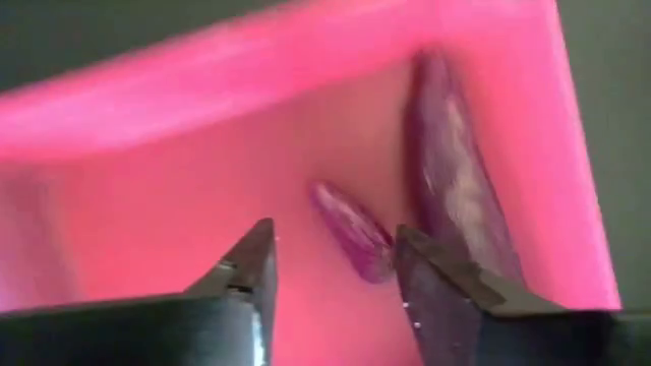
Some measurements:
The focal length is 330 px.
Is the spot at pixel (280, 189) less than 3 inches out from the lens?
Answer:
No.
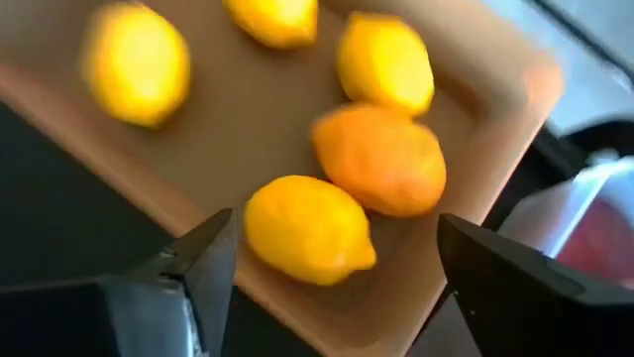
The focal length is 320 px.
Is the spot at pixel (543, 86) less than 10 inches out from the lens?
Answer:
Yes.
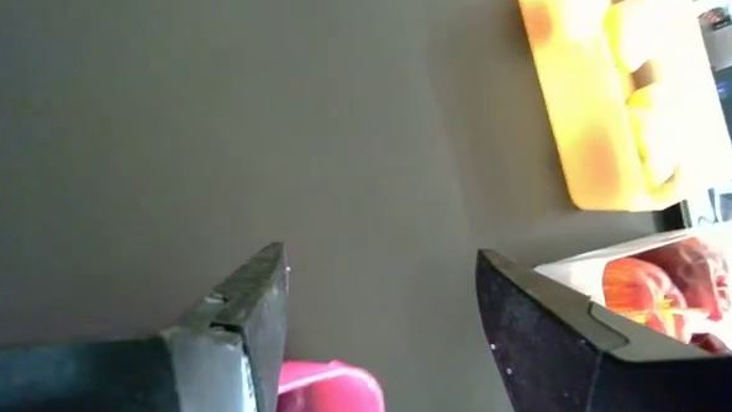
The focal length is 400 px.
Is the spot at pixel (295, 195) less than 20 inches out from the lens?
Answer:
Yes.
